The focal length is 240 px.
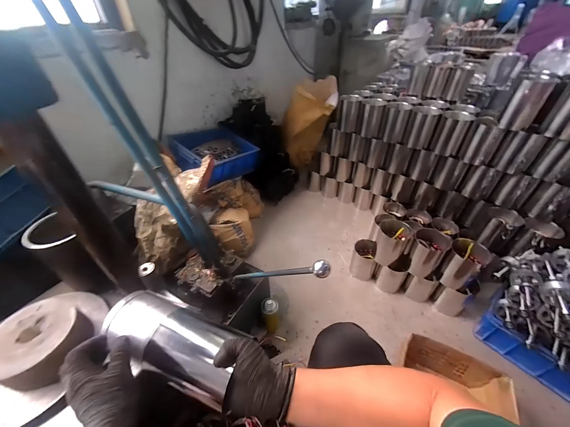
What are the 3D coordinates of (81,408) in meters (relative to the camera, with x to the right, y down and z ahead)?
(-0.276, 0.265, 0.325)

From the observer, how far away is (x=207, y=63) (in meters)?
1.253

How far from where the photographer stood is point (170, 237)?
0.784 m

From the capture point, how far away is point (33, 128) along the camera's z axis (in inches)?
14.42

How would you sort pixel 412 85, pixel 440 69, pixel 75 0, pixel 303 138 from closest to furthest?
1. pixel 75 0
2. pixel 440 69
3. pixel 412 85
4. pixel 303 138

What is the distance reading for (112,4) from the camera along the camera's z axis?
94.0cm

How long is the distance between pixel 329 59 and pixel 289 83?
74.5 cm

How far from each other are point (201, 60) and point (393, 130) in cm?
102.4

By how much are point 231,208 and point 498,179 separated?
1.230 metres

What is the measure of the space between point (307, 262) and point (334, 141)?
0.719 m

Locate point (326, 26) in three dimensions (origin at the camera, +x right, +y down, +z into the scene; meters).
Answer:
(0.339, -1.540, 1.975)

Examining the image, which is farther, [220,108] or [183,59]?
[220,108]

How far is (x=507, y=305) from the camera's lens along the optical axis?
816mm

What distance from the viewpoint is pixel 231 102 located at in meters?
1.482

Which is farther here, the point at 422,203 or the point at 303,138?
the point at 303,138

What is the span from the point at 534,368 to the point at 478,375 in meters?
0.269

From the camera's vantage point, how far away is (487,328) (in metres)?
0.880

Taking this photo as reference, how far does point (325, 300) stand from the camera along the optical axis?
1.078 m

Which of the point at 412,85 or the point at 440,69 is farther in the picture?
the point at 412,85

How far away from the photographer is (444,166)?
1.128 m

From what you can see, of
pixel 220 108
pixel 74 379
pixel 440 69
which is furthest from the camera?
pixel 220 108

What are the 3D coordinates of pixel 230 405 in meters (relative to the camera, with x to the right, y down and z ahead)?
(-0.082, 0.288, 0.359)

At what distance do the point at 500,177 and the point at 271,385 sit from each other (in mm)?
1233
